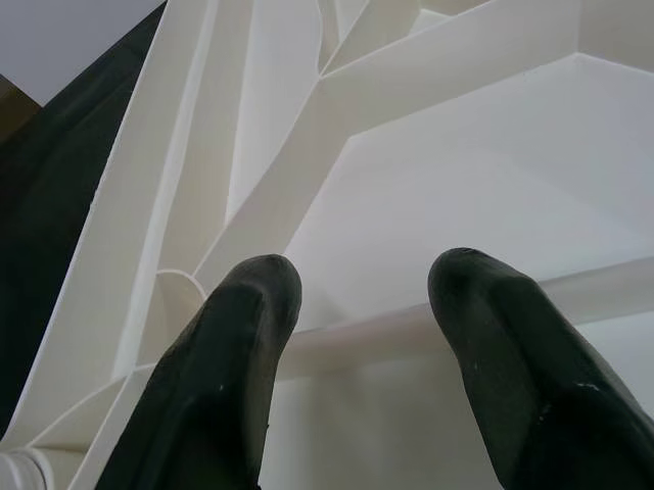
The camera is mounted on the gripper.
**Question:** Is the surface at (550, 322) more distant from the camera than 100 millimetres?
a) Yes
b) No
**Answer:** b

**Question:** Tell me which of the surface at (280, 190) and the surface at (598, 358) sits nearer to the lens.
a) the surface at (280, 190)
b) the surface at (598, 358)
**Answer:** b

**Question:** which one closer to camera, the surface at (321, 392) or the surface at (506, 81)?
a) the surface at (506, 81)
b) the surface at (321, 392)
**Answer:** b

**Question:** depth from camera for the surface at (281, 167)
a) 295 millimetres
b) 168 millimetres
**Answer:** b

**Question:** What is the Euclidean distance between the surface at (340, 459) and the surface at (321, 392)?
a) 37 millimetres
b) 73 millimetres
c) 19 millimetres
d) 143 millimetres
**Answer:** c

